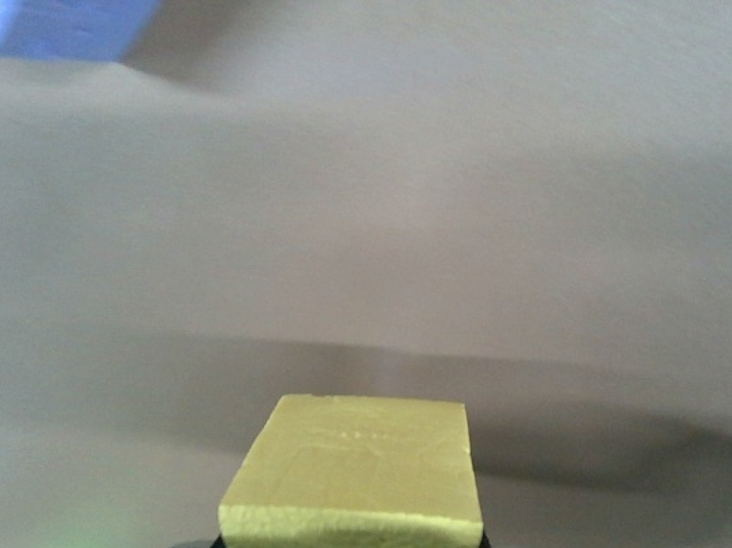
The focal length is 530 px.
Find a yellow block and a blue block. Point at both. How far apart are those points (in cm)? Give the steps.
Yellow block: at (352, 526), depth: about 11.3 cm
Blue block: at (96, 30), depth: about 15.9 cm
Difference across the image: about 15.6 cm
Depth difference = 15.9 - 11.3 = 4.6 cm
Distance = sqrt(difference across the image^2 + depth difference^2) = sqrt(15.6^2 + 4.6^2) = 16.3 cm
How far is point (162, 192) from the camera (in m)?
0.21
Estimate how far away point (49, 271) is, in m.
0.23
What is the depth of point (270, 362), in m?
0.24
